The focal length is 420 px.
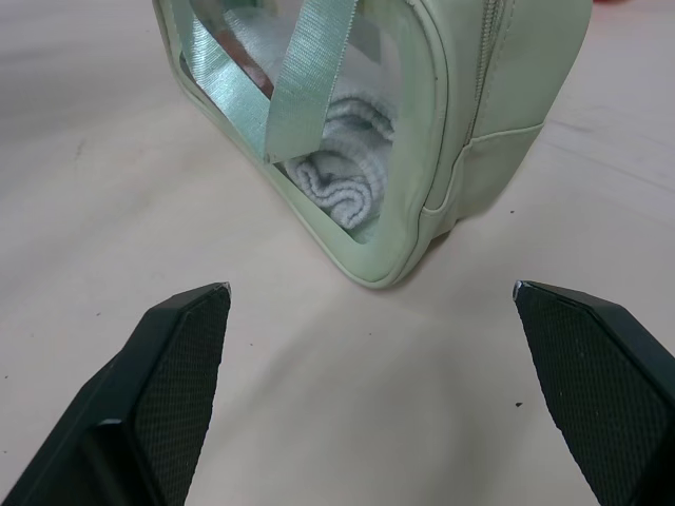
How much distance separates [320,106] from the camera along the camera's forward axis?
17.7 centimetres

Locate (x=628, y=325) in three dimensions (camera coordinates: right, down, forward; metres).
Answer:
(0.051, 0.012, 0.071)

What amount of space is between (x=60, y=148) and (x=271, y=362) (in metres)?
0.212

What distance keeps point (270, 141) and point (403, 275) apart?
3.56 inches

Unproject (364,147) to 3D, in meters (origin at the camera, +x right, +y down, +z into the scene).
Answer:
(0.016, -0.056, 0.218)

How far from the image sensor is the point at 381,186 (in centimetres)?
21.1

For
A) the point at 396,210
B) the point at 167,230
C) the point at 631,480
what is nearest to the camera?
the point at 631,480

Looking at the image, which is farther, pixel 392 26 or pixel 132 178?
pixel 132 178

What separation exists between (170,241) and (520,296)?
0.193 metres

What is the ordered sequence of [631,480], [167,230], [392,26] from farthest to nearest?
[167,230], [392,26], [631,480]

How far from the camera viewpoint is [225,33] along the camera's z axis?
0.241m

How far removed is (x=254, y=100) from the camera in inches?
8.69

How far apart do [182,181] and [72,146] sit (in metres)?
0.086

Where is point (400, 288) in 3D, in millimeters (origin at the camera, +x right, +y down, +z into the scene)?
(35, 18, 217)

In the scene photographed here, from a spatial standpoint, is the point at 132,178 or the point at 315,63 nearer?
the point at 315,63

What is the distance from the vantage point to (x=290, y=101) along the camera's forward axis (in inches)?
7.01

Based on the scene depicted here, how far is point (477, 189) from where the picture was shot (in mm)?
194

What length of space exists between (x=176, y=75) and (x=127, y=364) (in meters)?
0.292

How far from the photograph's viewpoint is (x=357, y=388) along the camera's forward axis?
18.6 cm

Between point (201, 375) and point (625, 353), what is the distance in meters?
0.073

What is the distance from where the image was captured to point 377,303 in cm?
21.3

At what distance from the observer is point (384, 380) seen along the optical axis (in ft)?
0.617

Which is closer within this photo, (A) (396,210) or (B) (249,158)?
(A) (396,210)
